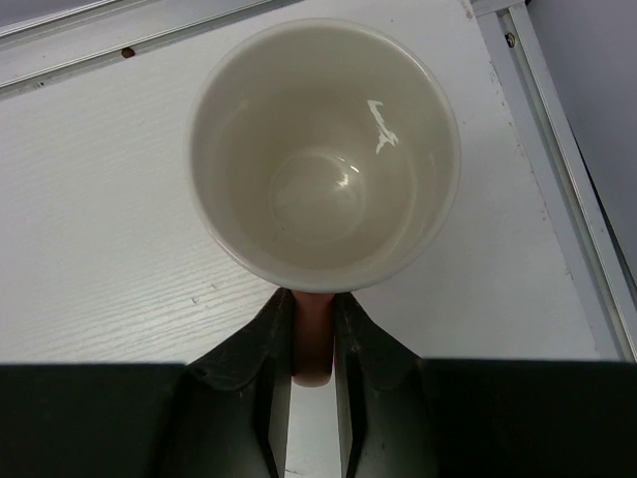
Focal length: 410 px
Query: depth from camera for the spot at pixel [50, 299]
(in inches)
Result: 8.4
Query: depth from camera for the dinner table at [89, 210]
(in inches)
Result: 8.5
Query: depth from camera for the white mug at [323, 189]
(in inches)
Result: 6.4
Query: depth from camera for the spot at pixel [558, 351]
(in inches)
Result: 8.7
Query: depth from camera for the spot at pixel [193, 154]
(in inches)
Result: 4.9
Query: depth from camera for the spot at pixel [613, 33]
(in inches)
Result: 8.5
Query: Camera distance of the spot at pixel [66, 424] (inches)?
Result: 1.2
